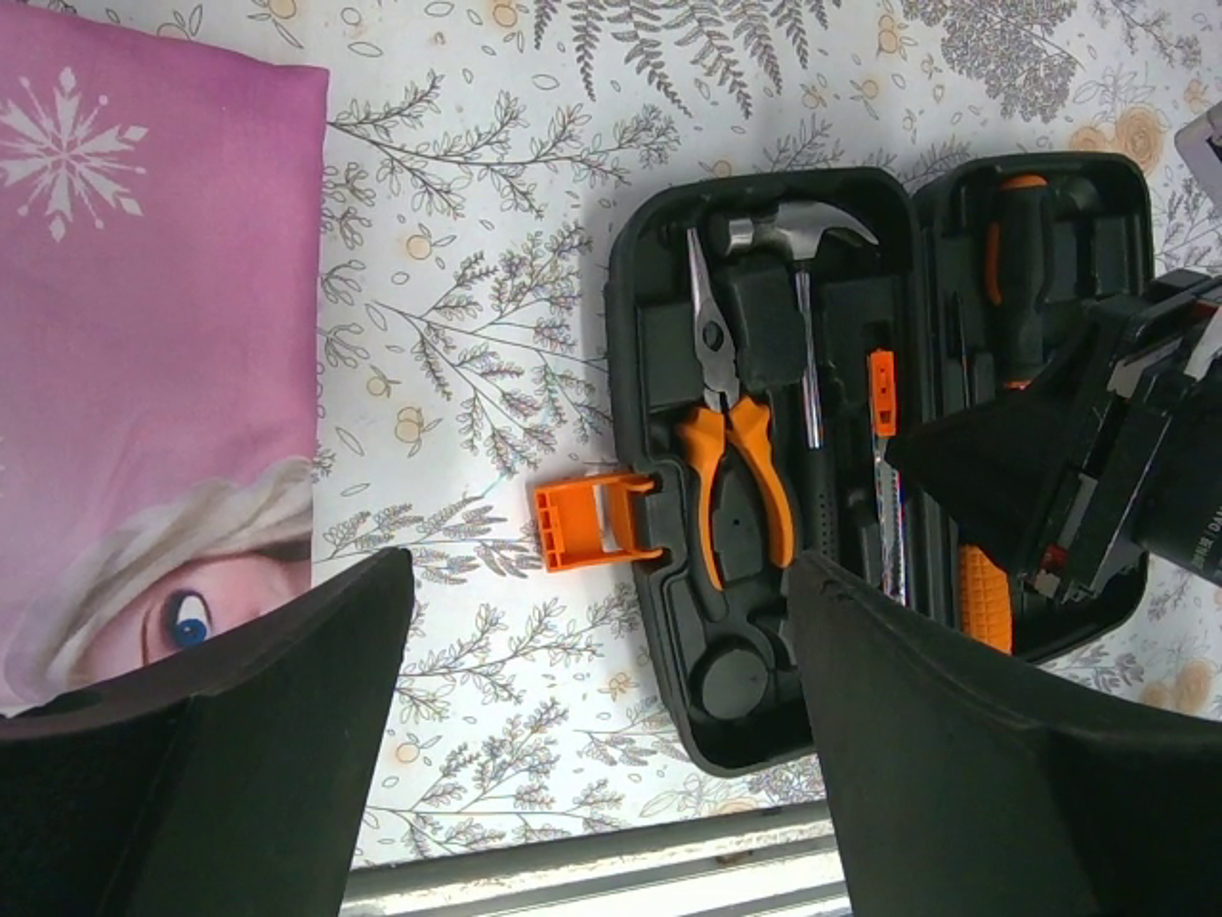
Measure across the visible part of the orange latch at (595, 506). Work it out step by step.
True span ≈ 3.8 cm
Opposite edges: (591, 476), (603, 563)
Span in the image = √((603 - 591)² + (563 - 476)²) = 88 px
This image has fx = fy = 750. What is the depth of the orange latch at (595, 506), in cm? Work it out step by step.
Distance from the camera = focal length · true span / span in the image = 750 · 3.8 / 88 = 32.4 cm
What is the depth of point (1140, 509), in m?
0.223
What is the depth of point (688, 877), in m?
0.367
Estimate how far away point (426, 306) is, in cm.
28.4
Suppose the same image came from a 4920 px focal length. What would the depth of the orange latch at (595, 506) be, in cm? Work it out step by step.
Distance from the camera = focal length · true span / span in the image = 4920 · 3.8 / 88 = 212.5 cm
